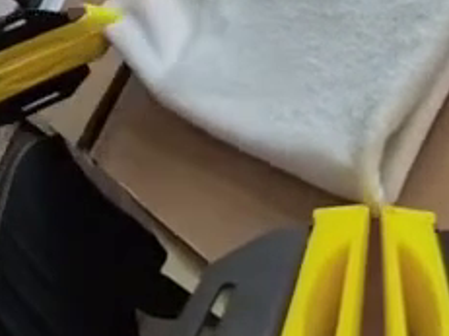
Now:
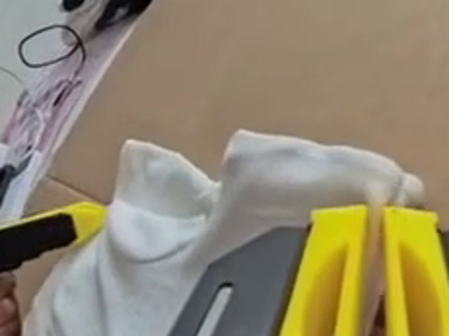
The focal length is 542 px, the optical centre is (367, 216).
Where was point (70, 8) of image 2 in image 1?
out of view
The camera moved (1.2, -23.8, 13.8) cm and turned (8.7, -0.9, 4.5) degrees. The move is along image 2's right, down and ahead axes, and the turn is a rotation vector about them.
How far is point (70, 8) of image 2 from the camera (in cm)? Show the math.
Match in image 1: out of view, so can't triangulate
Depth ≈ 121.0 cm
